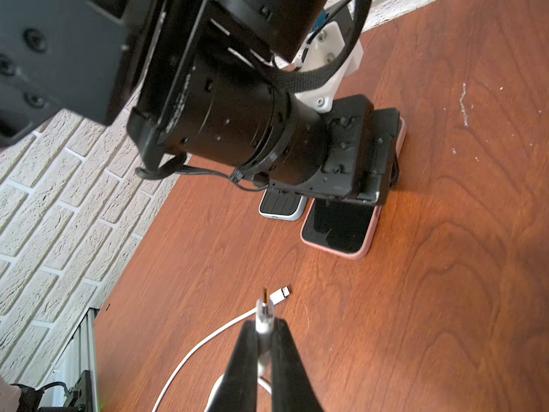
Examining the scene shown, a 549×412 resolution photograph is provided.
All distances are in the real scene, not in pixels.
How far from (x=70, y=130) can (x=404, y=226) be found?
717 mm

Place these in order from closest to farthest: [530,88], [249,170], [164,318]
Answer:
[249,170]
[530,88]
[164,318]

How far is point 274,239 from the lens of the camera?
11.77 inches

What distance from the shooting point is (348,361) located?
185 mm

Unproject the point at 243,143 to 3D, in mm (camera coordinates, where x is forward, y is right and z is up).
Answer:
(126, -17, 32)

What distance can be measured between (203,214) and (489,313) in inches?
16.39

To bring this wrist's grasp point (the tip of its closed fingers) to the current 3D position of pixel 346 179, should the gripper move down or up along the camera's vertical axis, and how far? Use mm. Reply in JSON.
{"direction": "up", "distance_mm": 66}

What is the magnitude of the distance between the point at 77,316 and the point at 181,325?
1.602 feet

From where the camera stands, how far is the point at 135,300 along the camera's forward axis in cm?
47.2

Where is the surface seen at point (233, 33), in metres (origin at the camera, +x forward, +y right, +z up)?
(0.098, -0.018, 0.069)

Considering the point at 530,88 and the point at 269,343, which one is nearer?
the point at 269,343

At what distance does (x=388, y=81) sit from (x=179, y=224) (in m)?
0.459

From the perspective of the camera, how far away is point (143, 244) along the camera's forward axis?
59.1cm

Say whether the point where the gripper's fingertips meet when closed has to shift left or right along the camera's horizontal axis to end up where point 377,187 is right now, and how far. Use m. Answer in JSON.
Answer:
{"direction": "right", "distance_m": 0.074}

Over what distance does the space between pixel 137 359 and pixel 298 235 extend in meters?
0.333

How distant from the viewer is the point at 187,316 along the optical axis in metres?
0.338

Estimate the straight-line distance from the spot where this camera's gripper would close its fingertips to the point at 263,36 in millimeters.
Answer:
117

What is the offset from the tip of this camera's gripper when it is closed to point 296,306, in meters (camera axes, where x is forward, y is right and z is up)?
(0.139, 0.024, -0.045)

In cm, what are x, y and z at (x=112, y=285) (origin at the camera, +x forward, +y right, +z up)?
(64.8, -46.5, -21.3)

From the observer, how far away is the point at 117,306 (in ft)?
1.689

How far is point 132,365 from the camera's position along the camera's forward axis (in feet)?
1.212

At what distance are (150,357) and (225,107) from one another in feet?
1.275

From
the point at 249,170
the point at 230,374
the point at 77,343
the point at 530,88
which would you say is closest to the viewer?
the point at 230,374

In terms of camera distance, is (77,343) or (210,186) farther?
(77,343)

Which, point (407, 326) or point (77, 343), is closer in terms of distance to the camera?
point (407, 326)

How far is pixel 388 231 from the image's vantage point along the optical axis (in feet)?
0.697

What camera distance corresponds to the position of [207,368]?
0.887 ft
